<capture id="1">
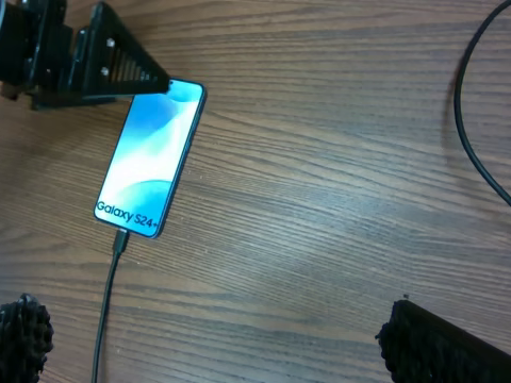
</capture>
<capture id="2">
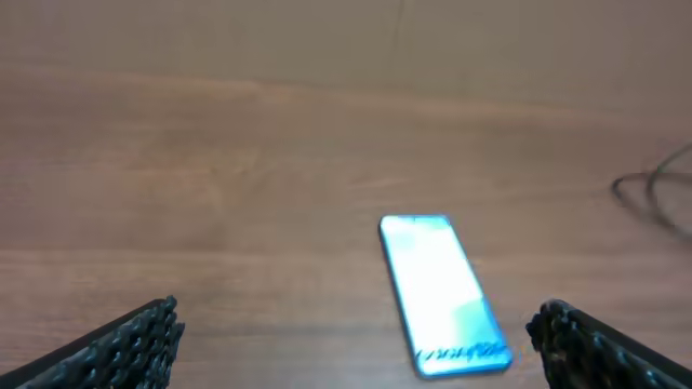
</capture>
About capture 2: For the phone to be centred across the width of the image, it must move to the left.
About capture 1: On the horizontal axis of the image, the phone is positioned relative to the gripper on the left.
